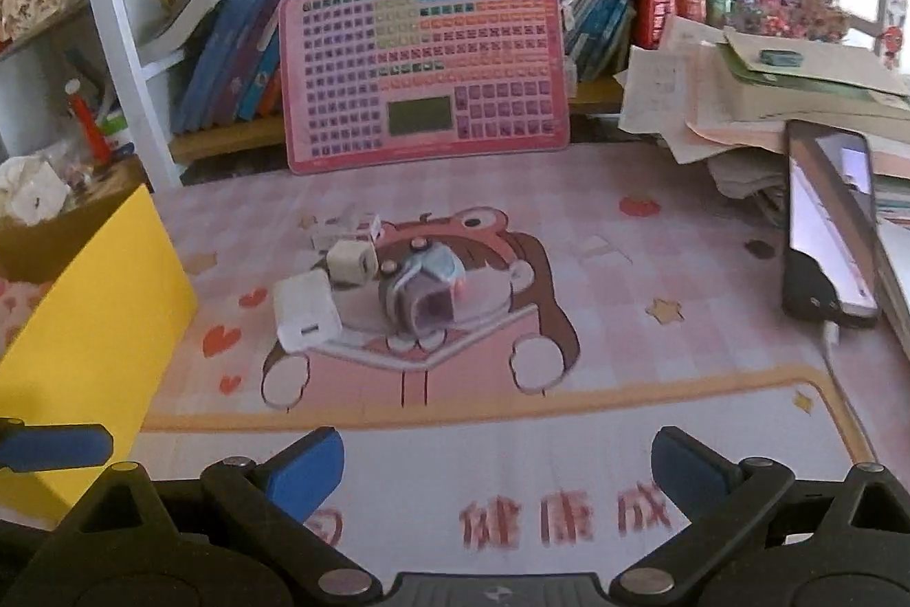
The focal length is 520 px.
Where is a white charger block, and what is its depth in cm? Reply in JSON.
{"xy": [304, 315], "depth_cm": 32.4}
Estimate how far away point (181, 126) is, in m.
0.613
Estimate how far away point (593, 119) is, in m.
0.600
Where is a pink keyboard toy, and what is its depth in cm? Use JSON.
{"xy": [425, 67], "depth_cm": 51.1}
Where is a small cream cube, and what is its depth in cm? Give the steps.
Location: (351, 262)
Edges: (324, 261), (377, 261)
Apparent size = 377 - 324 = 53 px
True size ≈ 4.1 cm
Distance from the camera = focal length * true size / apparent size = 520 * 4.1 / 53 = 40.2 cm
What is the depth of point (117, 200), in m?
0.310
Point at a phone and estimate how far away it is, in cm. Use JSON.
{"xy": [830, 218], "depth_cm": 31.1}
